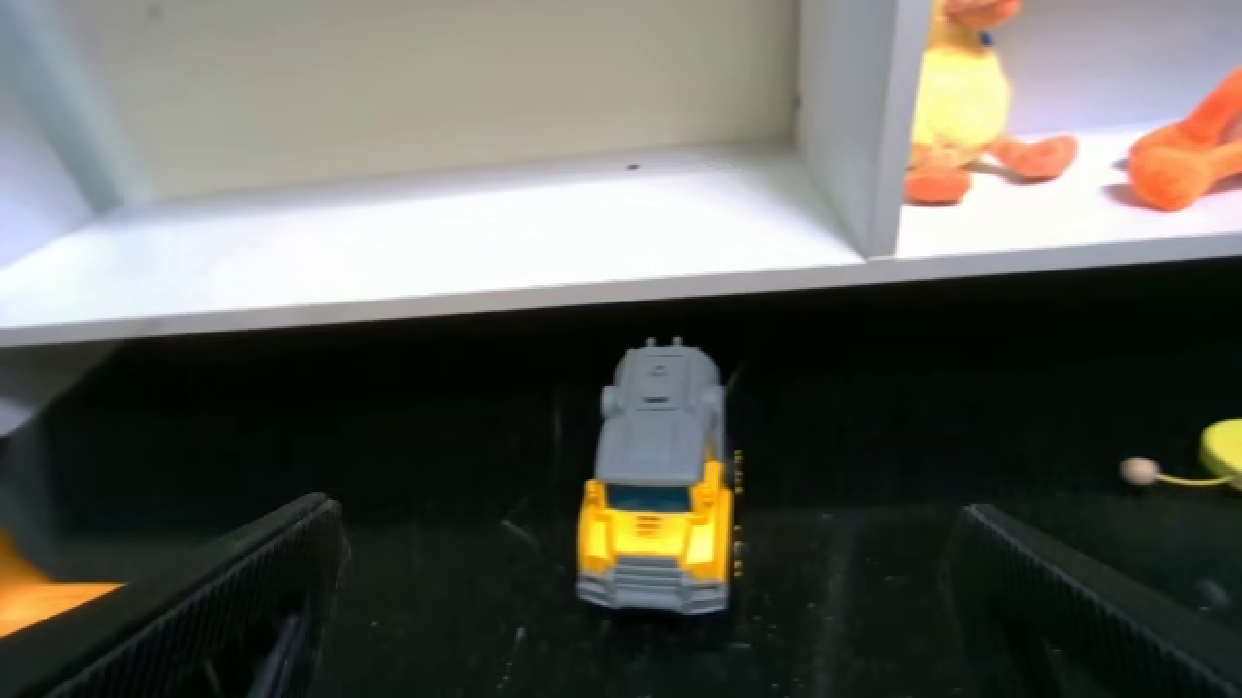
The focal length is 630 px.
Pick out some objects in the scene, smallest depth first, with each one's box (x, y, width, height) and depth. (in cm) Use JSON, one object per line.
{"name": "yellow gray toy truck", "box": [576, 339, 165, 276], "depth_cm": 23.9}
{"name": "orange plush toy", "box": [1129, 68, 113, 143], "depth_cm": 27.5}
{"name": "yellow toy with string", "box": [1122, 419, 120, 72], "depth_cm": 29.1}
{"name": "white shelf", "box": [897, 124, 345, 136], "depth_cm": 30.0}
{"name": "yellow plush duck", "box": [906, 0, 171, 204], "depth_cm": 32.1}
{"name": "white shelf", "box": [0, 147, 862, 200], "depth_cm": 34.9}

